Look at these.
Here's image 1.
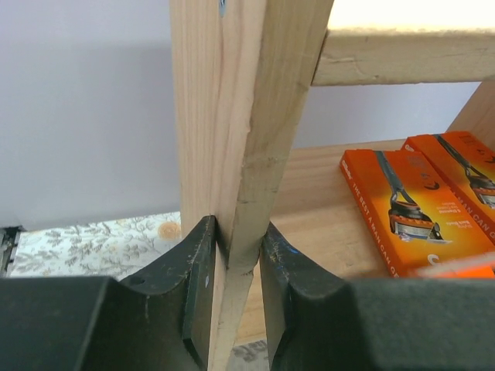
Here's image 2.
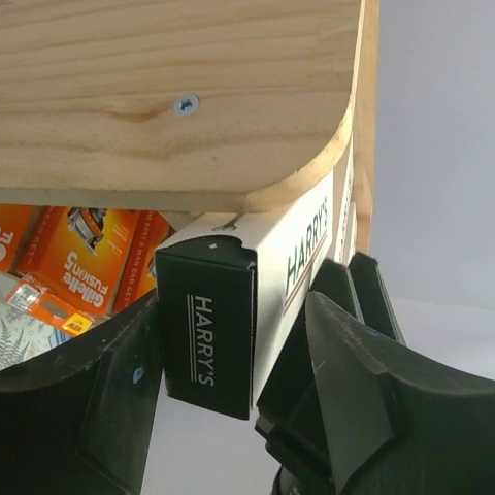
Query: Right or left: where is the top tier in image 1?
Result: right
